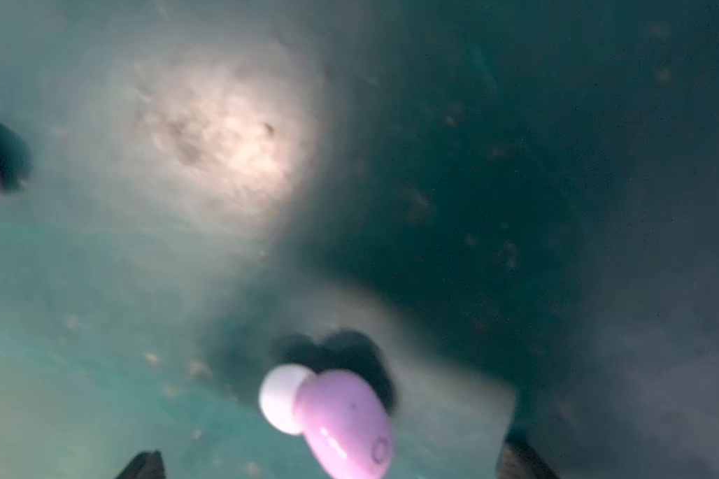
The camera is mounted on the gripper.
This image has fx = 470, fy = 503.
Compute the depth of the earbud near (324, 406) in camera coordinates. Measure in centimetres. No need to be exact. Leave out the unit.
9
